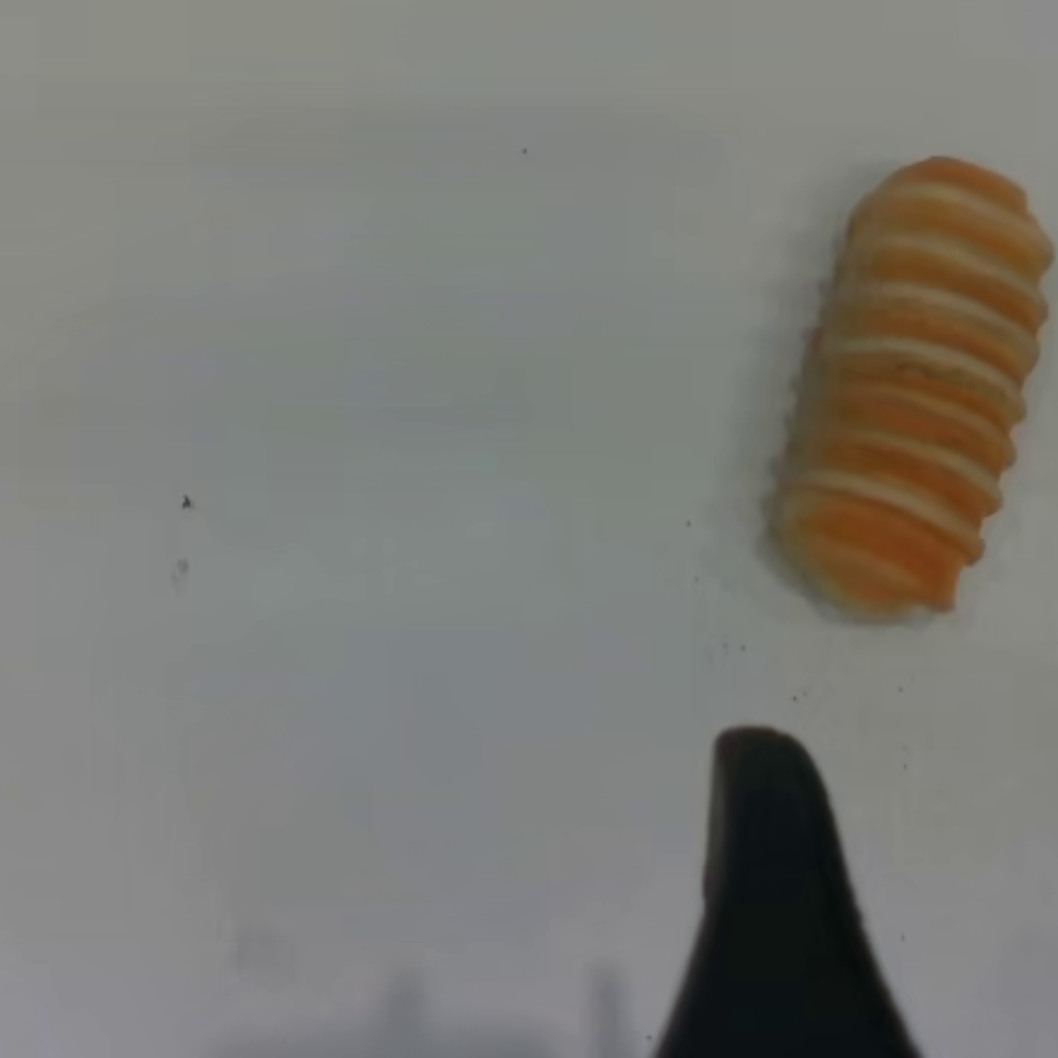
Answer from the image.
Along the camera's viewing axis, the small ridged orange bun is 16 in out.
